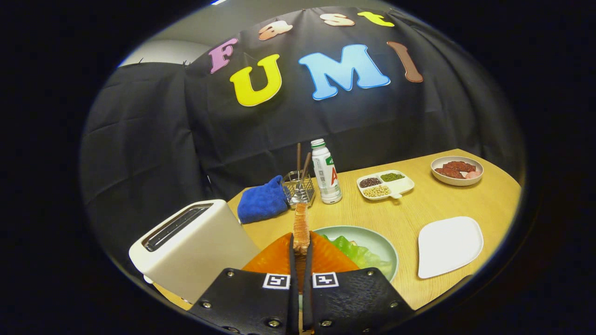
**Camera distance of the leafy greens seen at [355, 252]?
A: 7.7 inches
B: 3.7 inches**
A

**Camera distance of the green plate seen at [377, 242]?
A: 8.2 inches
B: 3.9 inches
C: 17.3 inches**
A

**Camera distance of the toaster seen at [193, 246]?
A: 4.9 inches
B: 7.5 inches**
A

**Camera distance of the point at [305, 113]?
A: 54.3 inches
B: 24.7 inches
C: 36.6 inches**
B

